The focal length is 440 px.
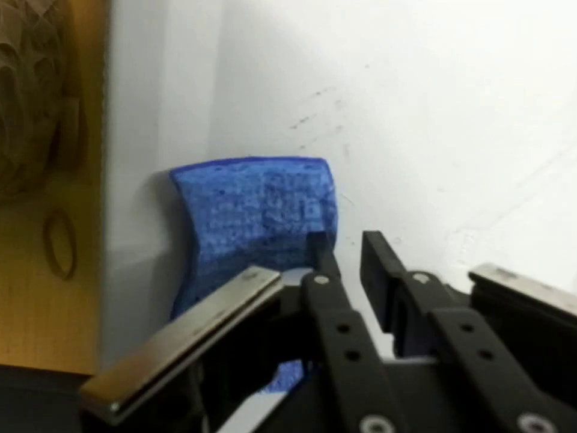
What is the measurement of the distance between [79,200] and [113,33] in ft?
0.69

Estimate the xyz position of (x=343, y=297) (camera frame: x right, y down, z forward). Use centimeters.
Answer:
(1.4, 2.1, 11.5)

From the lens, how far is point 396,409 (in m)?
0.07

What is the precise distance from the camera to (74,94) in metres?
0.31

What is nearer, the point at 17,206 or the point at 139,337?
the point at 139,337

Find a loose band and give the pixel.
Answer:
(59, 243)

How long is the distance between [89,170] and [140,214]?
0.573ft

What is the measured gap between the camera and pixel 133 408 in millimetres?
81

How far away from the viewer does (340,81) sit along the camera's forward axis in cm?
18.1

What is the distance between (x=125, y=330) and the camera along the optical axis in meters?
0.21

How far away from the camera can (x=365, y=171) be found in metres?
0.20

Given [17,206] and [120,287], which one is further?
[17,206]

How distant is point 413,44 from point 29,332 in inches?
14.87

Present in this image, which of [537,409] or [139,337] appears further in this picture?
[139,337]

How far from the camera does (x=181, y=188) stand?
0.17m

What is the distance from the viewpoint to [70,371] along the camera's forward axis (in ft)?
1.28

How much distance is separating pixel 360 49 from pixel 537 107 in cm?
8.1

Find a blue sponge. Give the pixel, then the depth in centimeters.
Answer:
(255,208), 17.4 centimeters

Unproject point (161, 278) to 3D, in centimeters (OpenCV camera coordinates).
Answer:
(-5.9, 2.9, 20.1)
